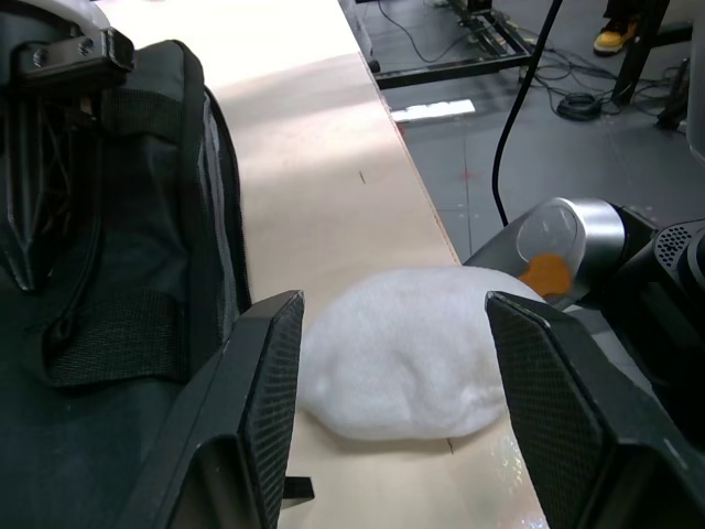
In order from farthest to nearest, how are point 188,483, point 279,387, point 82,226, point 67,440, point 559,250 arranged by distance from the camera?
point 559,250
point 82,226
point 67,440
point 279,387
point 188,483

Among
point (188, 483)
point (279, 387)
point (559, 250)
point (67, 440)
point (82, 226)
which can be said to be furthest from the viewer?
point (559, 250)

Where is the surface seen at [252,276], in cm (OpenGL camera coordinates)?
(-4.6, -0.6, -20.4)

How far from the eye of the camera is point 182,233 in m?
0.18

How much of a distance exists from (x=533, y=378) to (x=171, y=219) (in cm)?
15.8

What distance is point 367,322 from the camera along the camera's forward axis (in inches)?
6.08

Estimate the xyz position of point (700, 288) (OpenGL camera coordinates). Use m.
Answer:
(0.216, -0.016, -0.262)

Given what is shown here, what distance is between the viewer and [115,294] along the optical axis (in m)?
0.15

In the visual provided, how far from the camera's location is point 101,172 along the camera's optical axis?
0.634 ft

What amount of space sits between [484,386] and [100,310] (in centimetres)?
13.0

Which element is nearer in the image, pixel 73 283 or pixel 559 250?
pixel 73 283

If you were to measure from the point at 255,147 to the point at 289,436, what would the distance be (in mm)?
226

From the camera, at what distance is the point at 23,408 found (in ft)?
0.42

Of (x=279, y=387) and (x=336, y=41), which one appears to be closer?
(x=279, y=387)

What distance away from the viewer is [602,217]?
358mm

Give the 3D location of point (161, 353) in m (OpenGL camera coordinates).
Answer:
(-0.061, -0.029, -0.139)

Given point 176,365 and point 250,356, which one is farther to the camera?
point 176,365

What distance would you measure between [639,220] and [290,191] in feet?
0.97

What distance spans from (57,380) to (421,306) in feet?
0.39

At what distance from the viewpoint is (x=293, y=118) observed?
0.940ft

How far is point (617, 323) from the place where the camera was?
318 millimetres

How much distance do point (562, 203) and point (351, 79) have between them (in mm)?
209

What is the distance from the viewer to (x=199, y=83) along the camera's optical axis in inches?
10.10
